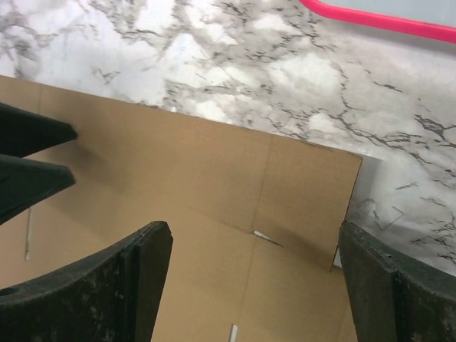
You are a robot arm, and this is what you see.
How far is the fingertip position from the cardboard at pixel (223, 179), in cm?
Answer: 6.5 cm
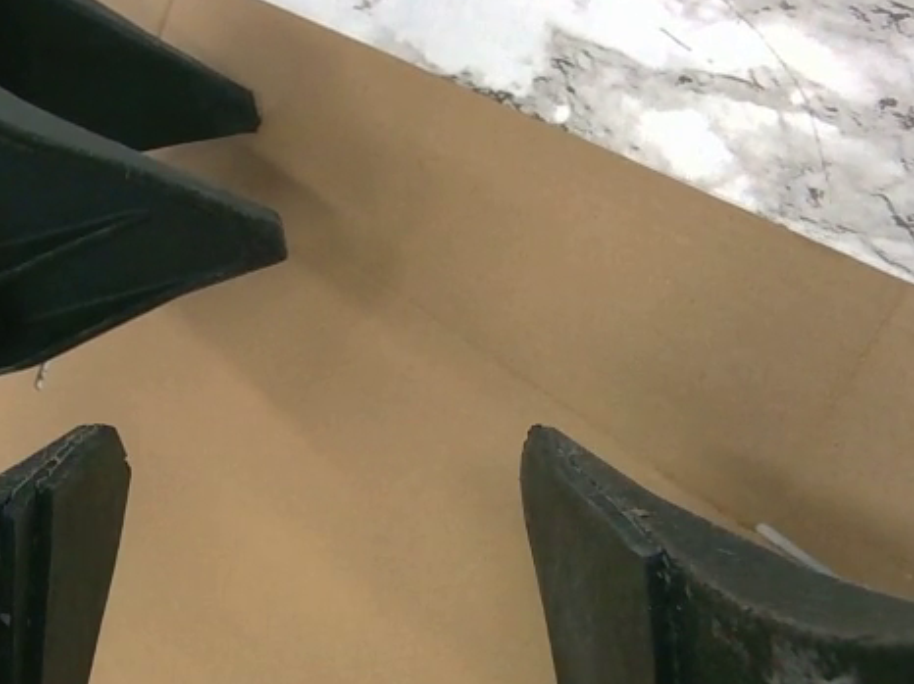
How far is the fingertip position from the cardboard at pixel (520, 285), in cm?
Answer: 9.0 cm
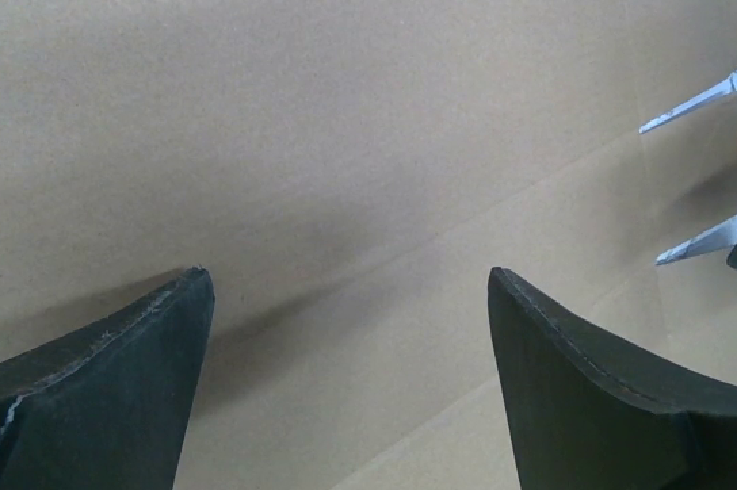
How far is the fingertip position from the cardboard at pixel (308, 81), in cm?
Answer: 5.5 cm
